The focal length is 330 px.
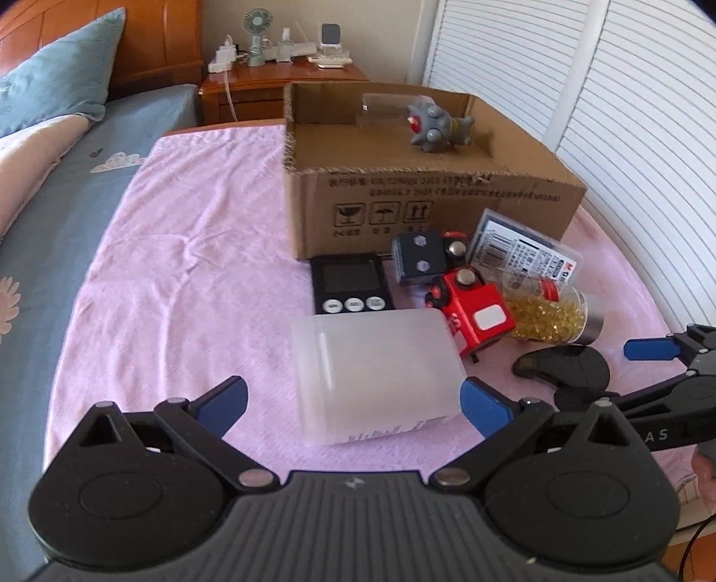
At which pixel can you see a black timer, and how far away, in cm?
[351,284], 22.6 cm

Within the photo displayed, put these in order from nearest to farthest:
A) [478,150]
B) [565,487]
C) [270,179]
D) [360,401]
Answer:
1. [565,487]
2. [360,401]
3. [270,179]
4. [478,150]

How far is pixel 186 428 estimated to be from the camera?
76 millimetres

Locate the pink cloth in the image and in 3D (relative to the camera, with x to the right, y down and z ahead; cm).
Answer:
[187, 250], at (-13.3, -4.0, 24.3)

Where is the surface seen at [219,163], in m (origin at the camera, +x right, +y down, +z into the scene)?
(-0.149, -0.153, 0.329)

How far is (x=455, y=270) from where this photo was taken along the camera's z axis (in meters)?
0.197

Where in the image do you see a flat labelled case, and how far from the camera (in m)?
[524,252], 0.224 m

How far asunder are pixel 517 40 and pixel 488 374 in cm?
90.4

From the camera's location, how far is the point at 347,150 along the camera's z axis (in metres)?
0.340

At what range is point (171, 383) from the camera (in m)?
0.177

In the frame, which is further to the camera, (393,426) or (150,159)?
(150,159)

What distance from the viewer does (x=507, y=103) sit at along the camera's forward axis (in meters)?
0.728

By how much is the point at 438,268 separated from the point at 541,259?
93 millimetres

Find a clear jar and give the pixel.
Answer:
(384,106)

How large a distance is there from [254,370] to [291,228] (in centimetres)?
9.6

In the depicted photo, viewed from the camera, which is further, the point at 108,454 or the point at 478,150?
the point at 478,150

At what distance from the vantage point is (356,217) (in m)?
0.219

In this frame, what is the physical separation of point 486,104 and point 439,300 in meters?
0.325

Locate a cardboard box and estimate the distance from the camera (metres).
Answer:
(447, 201), 0.220 metres

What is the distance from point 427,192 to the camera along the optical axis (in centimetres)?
21.1

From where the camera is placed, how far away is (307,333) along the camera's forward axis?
16.1cm

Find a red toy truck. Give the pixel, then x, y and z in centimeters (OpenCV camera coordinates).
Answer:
[475,311], at (6.6, 0.6, 17.3)

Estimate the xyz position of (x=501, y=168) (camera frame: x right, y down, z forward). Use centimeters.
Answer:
(17.8, -15.9, 35.0)
